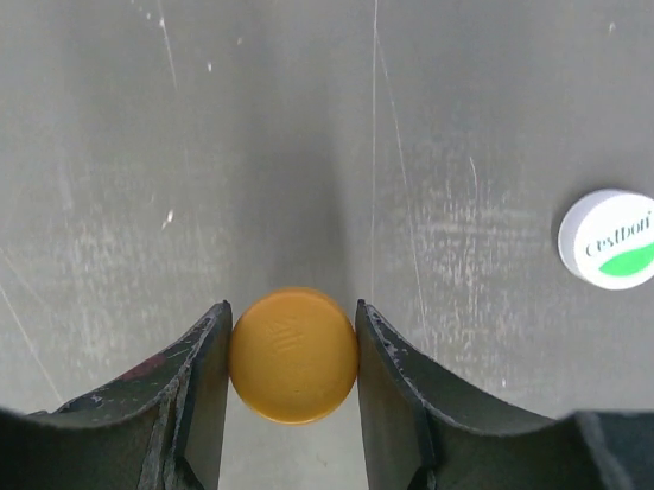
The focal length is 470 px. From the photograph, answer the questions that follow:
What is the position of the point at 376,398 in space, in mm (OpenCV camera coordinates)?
(12, 37, 111)

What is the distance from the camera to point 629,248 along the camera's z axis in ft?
0.51

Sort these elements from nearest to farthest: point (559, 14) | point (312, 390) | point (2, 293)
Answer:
point (312, 390), point (559, 14), point (2, 293)

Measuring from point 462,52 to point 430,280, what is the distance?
78mm

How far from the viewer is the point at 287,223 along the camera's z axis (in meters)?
0.17

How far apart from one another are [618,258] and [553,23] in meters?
0.08

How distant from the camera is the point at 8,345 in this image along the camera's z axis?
0.18m

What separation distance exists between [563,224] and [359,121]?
0.08 m

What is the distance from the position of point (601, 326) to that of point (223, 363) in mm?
138

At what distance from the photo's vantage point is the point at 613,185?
6.41 inches

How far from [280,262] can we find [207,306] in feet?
0.11

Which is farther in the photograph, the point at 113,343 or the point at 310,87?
the point at 113,343

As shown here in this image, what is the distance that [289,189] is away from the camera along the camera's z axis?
0.537 feet

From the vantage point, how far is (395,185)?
0.16 m

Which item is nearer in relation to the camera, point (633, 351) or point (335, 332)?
point (335, 332)

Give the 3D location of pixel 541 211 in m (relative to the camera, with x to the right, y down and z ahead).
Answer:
(0.075, -0.012, 0.165)

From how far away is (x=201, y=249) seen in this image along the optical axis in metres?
0.17

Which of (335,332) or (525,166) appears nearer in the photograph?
(335,332)

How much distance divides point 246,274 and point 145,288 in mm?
39

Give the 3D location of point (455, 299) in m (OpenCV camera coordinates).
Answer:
(0.047, 0.020, 0.172)

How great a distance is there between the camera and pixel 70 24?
0.15 m

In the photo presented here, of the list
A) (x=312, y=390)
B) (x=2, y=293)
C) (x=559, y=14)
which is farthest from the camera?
(x=2, y=293)

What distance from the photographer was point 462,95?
0.16 metres
